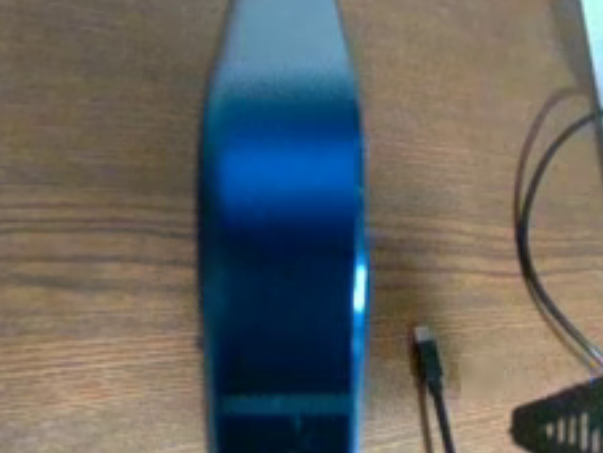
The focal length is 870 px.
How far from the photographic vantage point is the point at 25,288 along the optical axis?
29.1 centimetres

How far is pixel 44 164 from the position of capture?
30.7cm

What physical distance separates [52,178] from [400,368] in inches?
7.10

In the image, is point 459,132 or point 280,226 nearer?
point 280,226

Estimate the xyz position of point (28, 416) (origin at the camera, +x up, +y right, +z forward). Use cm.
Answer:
(-6.2, -8.9, 27.9)

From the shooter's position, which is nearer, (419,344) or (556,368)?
(419,344)

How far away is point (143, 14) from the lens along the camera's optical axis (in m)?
0.35

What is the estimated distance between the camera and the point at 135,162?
33.2 centimetres

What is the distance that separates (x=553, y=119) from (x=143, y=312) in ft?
1.06

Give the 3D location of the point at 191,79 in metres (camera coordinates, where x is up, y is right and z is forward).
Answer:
(0.060, -0.045, 0.361)

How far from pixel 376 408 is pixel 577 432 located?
89 mm

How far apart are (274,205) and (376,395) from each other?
0.34 metres

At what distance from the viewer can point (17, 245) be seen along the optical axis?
293 millimetres

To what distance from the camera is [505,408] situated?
1.436ft

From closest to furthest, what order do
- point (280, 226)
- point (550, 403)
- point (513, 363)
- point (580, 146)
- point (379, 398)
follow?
point (280, 226), point (550, 403), point (379, 398), point (513, 363), point (580, 146)

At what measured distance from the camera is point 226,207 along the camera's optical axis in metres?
0.05

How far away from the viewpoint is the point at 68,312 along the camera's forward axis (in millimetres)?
298

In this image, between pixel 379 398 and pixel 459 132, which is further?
pixel 459 132

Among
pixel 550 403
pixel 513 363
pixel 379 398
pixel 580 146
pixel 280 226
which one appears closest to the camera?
pixel 280 226

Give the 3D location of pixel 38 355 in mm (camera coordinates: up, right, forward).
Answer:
(-43, -88, 287)

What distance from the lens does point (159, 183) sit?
33.7 cm

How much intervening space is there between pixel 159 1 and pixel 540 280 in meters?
0.26

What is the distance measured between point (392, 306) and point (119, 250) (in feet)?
0.46
